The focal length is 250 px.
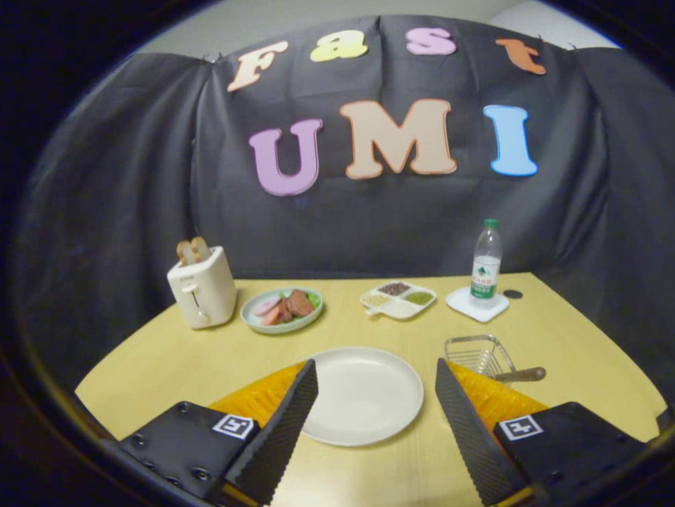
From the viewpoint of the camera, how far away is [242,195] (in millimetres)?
830

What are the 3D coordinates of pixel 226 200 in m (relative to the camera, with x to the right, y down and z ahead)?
(-0.420, -0.228, 0.850)

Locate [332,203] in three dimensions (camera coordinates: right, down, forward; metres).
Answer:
(-0.020, -0.178, 0.769)

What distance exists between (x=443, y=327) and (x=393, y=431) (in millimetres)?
295

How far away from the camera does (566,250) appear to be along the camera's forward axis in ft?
1.992

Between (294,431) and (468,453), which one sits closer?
(468,453)

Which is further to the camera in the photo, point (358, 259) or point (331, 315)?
point (358, 259)

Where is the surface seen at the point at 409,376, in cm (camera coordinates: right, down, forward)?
(10.1, 20.9, 31.6)

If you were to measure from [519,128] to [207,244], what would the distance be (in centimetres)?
121.8

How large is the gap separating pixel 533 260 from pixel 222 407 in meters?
0.919

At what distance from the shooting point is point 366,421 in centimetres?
24.8

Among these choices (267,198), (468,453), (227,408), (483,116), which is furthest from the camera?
(267,198)

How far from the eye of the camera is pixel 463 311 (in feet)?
1.631

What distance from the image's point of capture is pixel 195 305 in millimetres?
516

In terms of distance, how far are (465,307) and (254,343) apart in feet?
1.578

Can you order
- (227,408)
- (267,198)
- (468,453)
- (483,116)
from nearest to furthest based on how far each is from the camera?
(468,453), (227,408), (483,116), (267,198)

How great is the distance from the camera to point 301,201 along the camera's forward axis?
0.788m

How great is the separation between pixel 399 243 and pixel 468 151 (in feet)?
1.307

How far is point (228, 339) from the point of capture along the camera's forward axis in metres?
0.490

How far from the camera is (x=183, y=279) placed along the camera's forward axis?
499mm

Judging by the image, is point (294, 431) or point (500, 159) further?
point (500, 159)

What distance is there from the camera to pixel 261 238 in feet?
2.836

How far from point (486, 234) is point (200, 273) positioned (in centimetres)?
64.0
